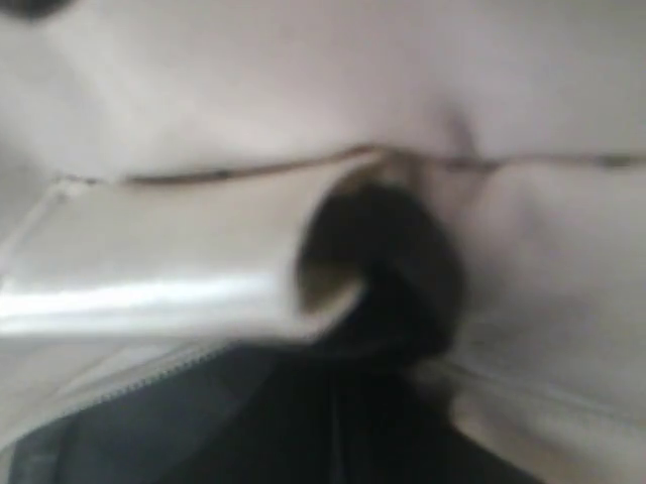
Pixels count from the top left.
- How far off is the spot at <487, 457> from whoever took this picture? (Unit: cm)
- 6.3 centimeters
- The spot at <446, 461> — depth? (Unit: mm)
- 62 millimeters
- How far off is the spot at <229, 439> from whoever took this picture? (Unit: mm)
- 70 millimeters
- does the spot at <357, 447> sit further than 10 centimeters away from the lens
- no
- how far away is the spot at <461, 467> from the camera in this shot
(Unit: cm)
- 6.0 centimeters
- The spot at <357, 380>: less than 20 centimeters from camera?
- yes
